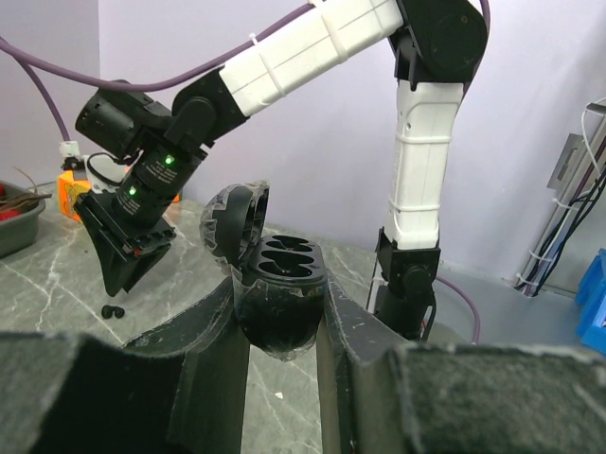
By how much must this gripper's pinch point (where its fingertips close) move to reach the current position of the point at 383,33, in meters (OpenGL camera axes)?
(0.085, 0.207, -0.207)

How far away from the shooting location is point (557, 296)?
73.3 cm

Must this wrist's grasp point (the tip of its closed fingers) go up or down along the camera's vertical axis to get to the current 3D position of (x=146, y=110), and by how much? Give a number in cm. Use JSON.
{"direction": "up", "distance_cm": 13.9}

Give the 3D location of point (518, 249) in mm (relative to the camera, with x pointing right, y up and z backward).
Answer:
(438, -40, -744)

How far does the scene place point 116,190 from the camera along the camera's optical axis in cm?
44.4

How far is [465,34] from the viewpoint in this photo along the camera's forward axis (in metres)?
0.342

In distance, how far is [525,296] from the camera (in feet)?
2.329

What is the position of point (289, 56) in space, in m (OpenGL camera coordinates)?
(-0.012, 0.166, -0.354)

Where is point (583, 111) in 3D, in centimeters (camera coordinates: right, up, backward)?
(48.9, 20.6, -63.6)

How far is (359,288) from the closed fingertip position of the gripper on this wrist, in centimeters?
50.1

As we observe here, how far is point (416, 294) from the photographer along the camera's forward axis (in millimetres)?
468

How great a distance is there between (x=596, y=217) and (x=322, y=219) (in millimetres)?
527

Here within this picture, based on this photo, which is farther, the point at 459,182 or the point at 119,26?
the point at 119,26

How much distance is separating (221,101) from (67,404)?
36.4cm

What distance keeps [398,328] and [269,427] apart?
0.462m

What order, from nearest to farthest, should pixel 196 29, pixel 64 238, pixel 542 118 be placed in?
pixel 64 238
pixel 542 118
pixel 196 29

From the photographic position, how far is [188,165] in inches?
15.69

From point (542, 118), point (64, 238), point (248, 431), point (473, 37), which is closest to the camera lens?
point (248, 431)

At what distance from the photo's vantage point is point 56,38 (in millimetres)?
731

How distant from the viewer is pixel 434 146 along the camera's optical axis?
40.7cm

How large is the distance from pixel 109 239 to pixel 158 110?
15.7 centimetres

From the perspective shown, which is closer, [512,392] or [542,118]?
[512,392]

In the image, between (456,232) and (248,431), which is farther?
(456,232)

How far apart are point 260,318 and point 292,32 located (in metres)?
0.329

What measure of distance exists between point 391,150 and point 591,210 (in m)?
0.389

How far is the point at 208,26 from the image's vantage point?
2.437ft

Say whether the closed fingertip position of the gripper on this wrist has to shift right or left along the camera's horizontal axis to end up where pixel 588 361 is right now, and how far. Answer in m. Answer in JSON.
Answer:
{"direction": "right", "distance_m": 0.031}
